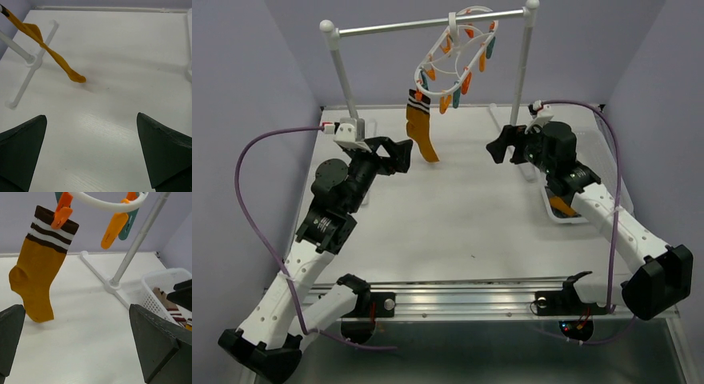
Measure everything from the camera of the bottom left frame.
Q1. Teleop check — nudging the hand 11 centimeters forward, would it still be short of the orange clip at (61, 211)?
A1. Yes.

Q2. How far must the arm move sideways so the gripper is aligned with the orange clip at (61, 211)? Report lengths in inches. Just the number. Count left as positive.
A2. 0.9

